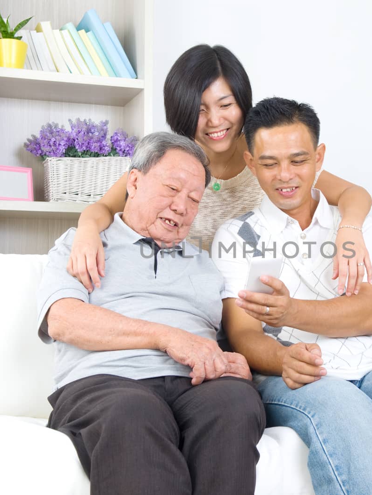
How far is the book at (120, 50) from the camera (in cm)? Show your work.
Edge pixels: (106, 22), (135, 78)
Actual size ≈ 25.8 cm
Size in the image = √((135 - 106)² + (78 - 22)²) = 63 px
Focal length ≈ 660 px
Depth = focal length · actual size / size in the image = 660 · 25.8 / 63 = 270.3 cm
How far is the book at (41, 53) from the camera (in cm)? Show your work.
Edge pixels: (35, 31), (49, 71)
Actual size ≈ 17.2 cm
Size in the image = √((49 - 35)² + (71 - 31)²) = 42 px
Depth = focal length · actual size / size in the image = 660 · 17.2 / 42 = 270.3 cm
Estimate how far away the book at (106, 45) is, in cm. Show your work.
Edge pixels: (88, 10), (127, 78)
Actual size ≈ 31.7 cm
Size in the image = √((127 - 88)² + (78 - 10)²) = 78 px
Depth = focal length · actual size / size in the image = 660 · 31.7 / 78 = 268.2 cm
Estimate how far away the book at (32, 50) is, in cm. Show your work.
Edge pixels: (24, 29), (37, 70)
Actual size ≈ 17.2 cm
Size in the image = √((37 - 24)² + (70 - 29)²) = 43 px
Depth = focal length · actual size / size in the image = 660 · 17.2 / 43 = 264.0 cm
